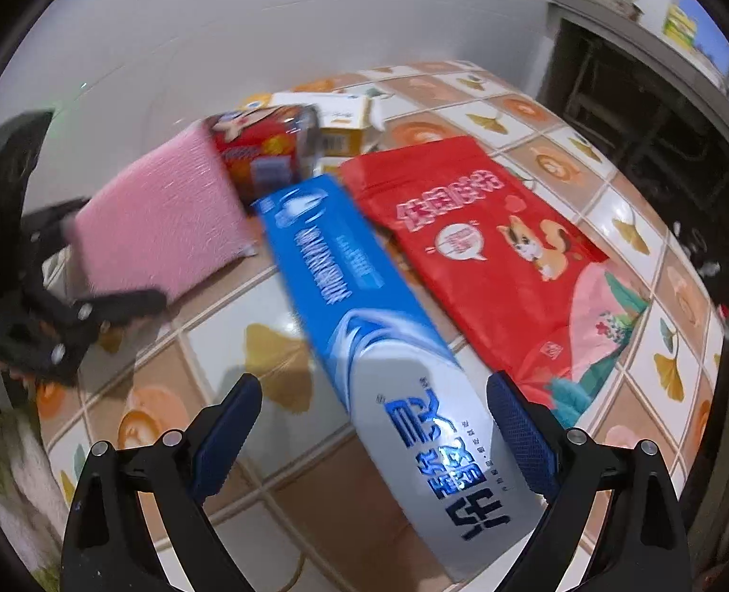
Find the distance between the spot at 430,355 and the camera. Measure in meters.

0.112

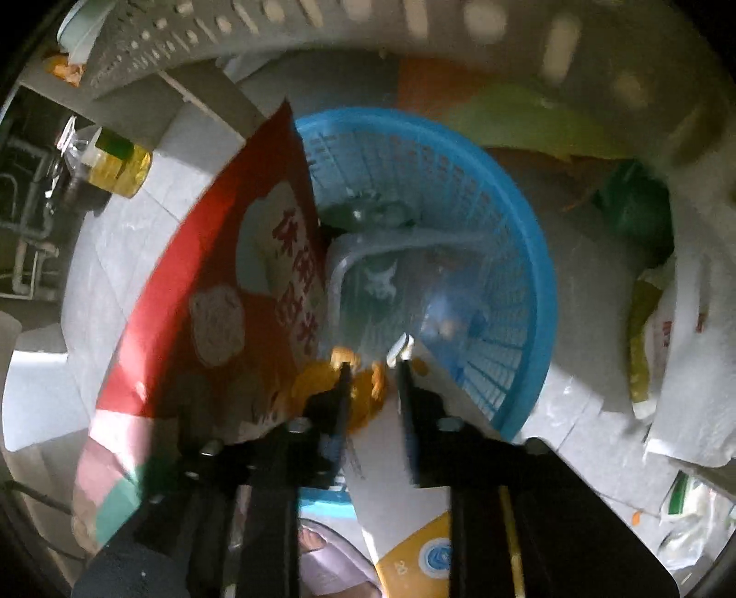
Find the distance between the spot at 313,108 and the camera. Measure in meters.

0.306

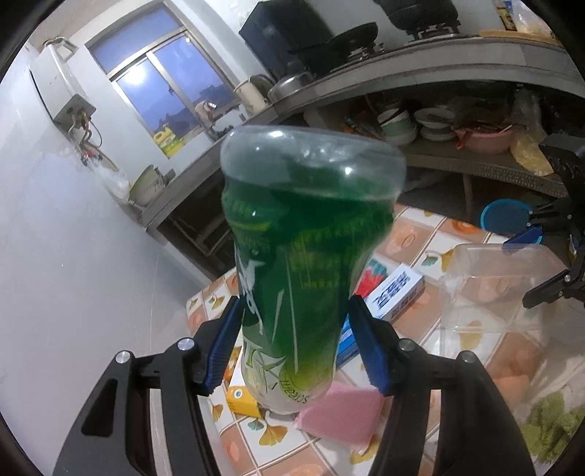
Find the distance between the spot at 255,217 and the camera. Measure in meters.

0.073

